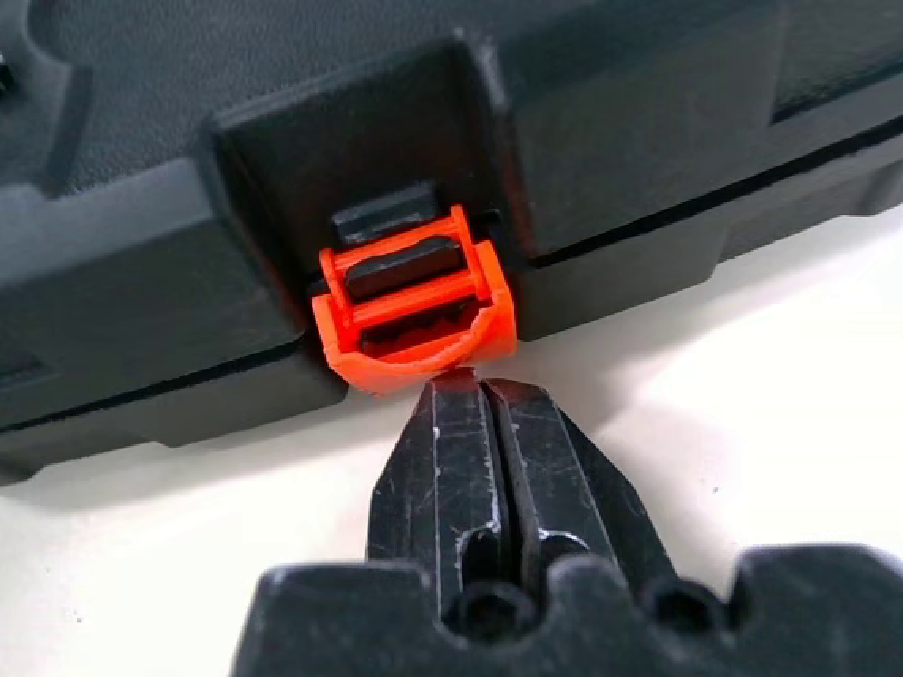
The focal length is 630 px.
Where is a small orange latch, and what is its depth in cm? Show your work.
Position in the image: (392, 339)
Opposite edges: (320, 334), (502, 273)
Size in pixels = sqrt((502 - 320)**2 + (334 - 273)**2) = 192 px
Actual size ~ 2.7 cm
Depth = focal length * actual size / size in pixels = 630 * 2.7 / 192 = 8.9 cm
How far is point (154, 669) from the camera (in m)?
0.104
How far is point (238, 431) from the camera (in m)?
0.121
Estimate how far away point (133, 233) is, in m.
0.075
